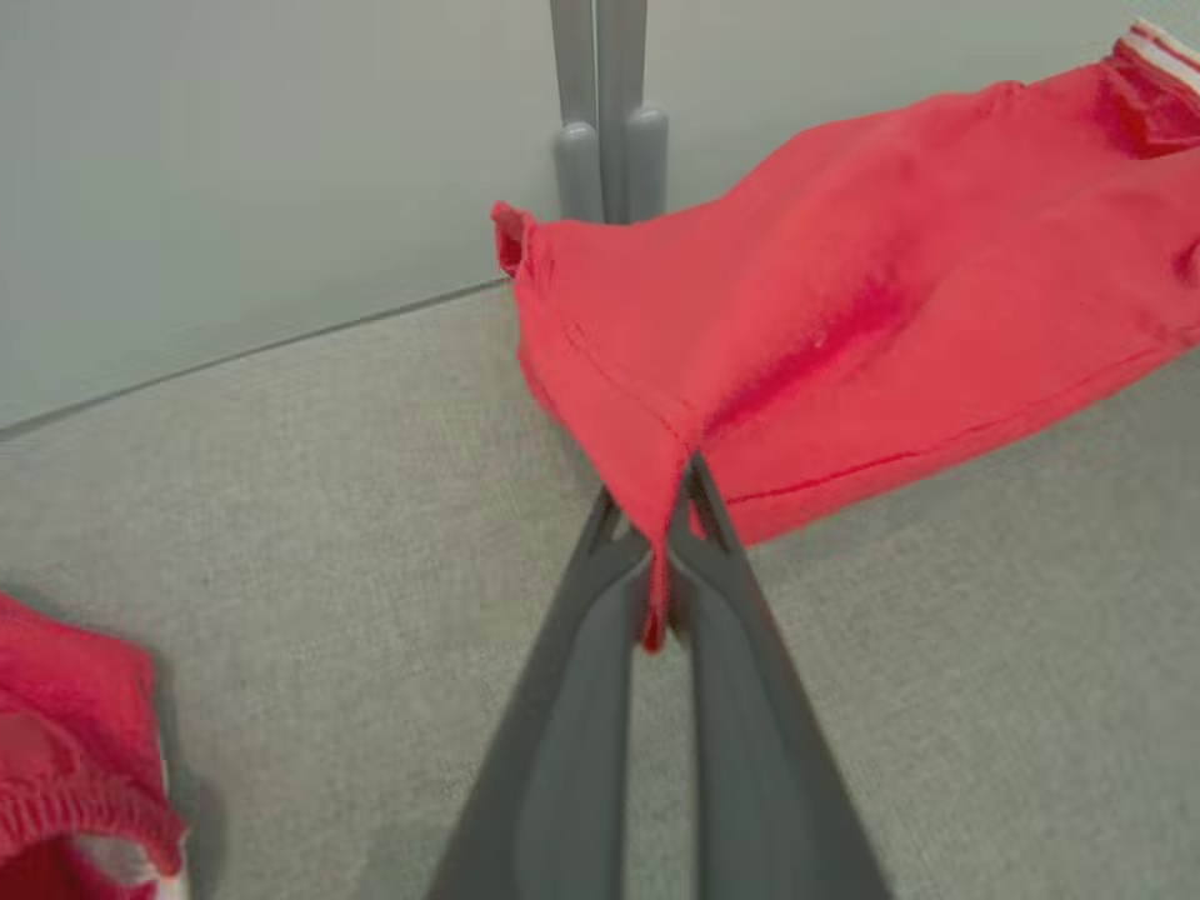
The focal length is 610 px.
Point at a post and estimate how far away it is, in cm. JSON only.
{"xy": [606, 111], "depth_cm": 49.9}
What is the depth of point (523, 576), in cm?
21.6
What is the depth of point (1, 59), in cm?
33.0
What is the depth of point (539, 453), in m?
0.24
